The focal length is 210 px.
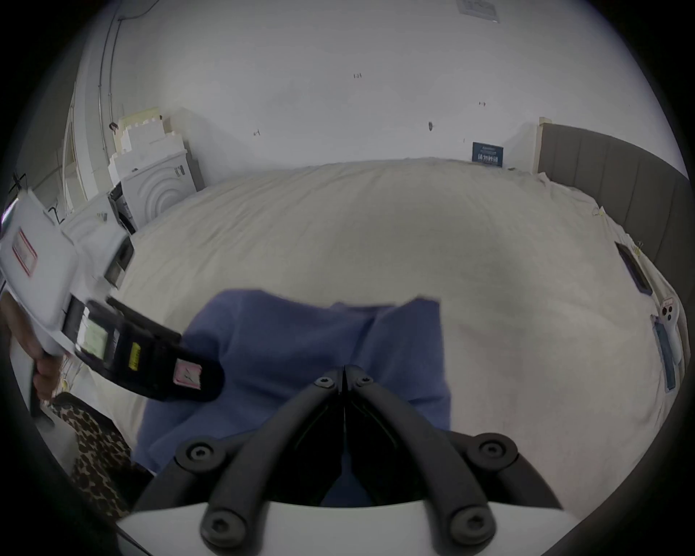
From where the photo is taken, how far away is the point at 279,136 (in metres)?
0.96

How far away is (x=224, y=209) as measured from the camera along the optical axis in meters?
0.51

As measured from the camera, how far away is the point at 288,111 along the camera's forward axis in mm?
857

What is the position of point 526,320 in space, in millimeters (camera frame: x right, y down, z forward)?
(177, 42, 150)

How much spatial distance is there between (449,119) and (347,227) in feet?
3.08

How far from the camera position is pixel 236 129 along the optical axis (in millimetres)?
952

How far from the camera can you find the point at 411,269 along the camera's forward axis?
0.741 ft

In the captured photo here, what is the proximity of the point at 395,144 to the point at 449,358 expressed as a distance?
1054 millimetres

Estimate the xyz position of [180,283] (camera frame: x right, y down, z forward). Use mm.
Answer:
(-269, 8, 260)

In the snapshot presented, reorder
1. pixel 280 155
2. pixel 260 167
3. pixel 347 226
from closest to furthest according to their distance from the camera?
1. pixel 347 226
2. pixel 280 155
3. pixel 260 167

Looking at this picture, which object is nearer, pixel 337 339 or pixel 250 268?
pixel 337 339

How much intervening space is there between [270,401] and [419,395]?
0.10m

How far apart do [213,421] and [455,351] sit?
19.9 centimetres

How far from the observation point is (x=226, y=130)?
96.2cm

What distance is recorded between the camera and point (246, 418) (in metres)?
0.11

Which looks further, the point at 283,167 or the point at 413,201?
the point at 283,167

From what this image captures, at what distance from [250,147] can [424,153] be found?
102.8cm

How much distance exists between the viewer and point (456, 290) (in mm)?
194

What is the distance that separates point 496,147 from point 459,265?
1030 mm

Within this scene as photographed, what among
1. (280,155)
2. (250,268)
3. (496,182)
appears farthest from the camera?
(280,155)

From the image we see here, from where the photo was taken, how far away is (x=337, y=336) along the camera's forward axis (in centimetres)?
14.7

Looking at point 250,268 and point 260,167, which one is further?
point 260,167

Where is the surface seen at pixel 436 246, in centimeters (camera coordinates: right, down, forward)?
(11.7, -4.3, 25.3)
